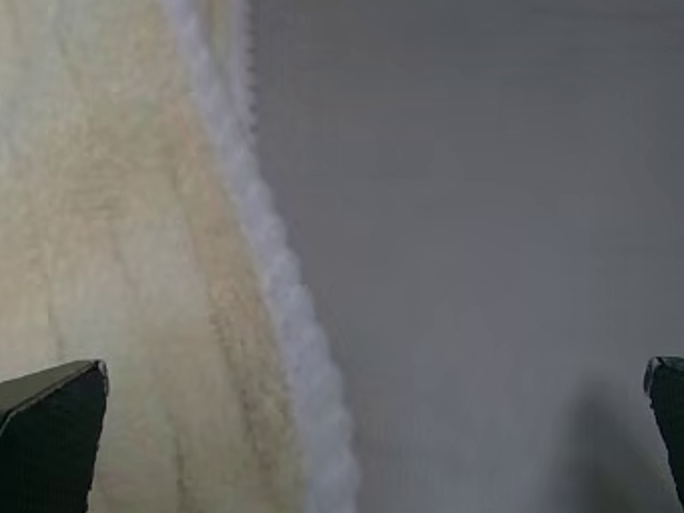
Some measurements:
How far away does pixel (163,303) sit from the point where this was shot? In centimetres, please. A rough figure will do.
12

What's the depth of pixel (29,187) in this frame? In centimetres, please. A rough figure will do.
14

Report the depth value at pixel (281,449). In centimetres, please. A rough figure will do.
11

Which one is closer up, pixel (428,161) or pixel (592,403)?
pixel (592,403)

